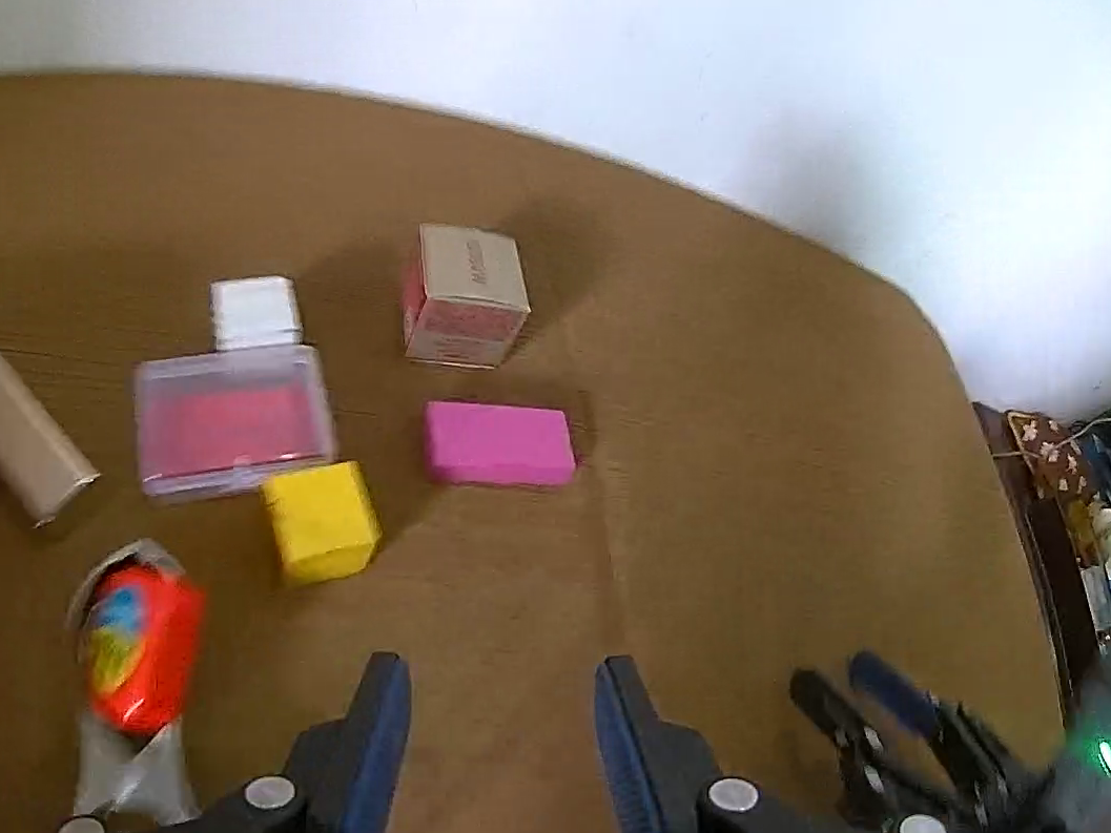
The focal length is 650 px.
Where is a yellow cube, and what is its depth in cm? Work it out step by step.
Position in the image: (321, 520)
Edge pixels: (274, 535), (375, 510)
Size in the image = √((375 - 274)² + (535 - 510)²) = 104 px
Actual size ≈ 3.7 cm
Distance from the camera = focal length · actual size / size in the image = 650 · 3.7 / 104 = 23.1 cm
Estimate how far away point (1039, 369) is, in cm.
66.1
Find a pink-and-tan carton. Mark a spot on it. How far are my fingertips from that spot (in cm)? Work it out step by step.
Where the fingertips would meet: at (507, 654), depth ≈ 13.1 cm
Pink-and-tan carton: at (468, 295), depth ≈ 27.0 cm
Forward = object depth - fingertip depth = 27.0 - 13.1 = 13.9 cm
Right of the fingertips ≈ -1.7 cm
Down from the fingertips ≈ -11.7 cm
Distance = √(forward² + right² + down²) = √(13.9² + (-1.7)² + (-11.7)²) = 18.2 cm
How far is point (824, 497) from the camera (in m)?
0.359
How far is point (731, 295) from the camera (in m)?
0.414
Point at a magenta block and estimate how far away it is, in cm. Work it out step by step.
Position in the image: (500, 444)
Edge pixels: (426, 442), (573, 446)
Size in the image = √((573 - 426)² + (446 - 442)²) = 147 px
Actual size ≈ 6.5 cm
Distance from the camera = focal length · actual size / size in the image = 650 · 6.5 / 147 = 28.7 cm
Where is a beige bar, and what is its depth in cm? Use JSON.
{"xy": [19, 436], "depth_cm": 19.7}
